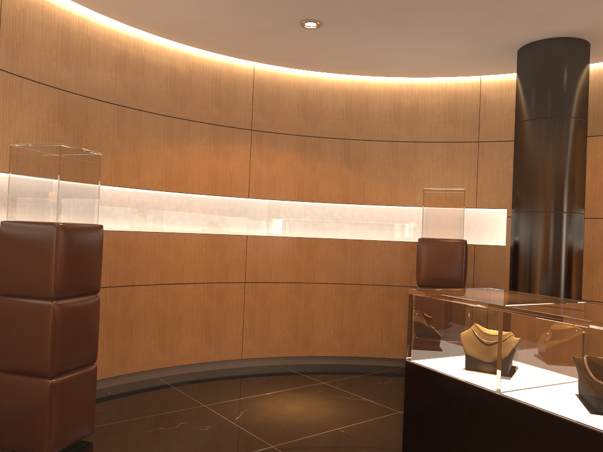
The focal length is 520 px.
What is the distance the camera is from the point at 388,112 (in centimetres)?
603

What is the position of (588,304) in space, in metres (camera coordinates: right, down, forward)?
(1.31, 0.36, 2.38)

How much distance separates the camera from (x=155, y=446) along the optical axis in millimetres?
3563

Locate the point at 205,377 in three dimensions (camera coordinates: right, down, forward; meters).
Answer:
(-0.97, 1.53, 5.27)

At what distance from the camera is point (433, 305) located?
2585 millimetres

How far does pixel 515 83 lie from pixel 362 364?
357 centimetres

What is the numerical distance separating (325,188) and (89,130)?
2.59m

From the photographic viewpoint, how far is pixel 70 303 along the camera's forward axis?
339cm

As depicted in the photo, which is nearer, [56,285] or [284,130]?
[56,285]

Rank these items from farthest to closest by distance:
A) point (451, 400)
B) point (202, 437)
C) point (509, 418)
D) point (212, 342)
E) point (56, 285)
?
1. point (212, 342)
2. point (202, 437)
3. point (56, 285)
4. point (451, 400)
5. point (509, 418)

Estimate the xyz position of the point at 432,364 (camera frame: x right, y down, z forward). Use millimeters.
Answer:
(645, 683, 2572)

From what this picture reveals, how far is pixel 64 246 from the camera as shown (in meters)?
3.30

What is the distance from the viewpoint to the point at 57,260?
3.26 m

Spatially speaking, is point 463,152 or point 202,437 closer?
point 202,437

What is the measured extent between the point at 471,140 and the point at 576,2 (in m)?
2.08

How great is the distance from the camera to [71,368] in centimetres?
341

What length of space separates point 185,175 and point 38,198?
6.76 ft

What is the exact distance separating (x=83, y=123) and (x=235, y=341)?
2.68m

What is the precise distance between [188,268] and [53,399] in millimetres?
2213

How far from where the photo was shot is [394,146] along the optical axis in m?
6.02

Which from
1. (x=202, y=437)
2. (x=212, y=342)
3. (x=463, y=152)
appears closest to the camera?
(x=202, y=437)

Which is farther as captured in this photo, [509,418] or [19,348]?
[19,348]

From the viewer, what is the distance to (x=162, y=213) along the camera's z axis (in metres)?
5.15
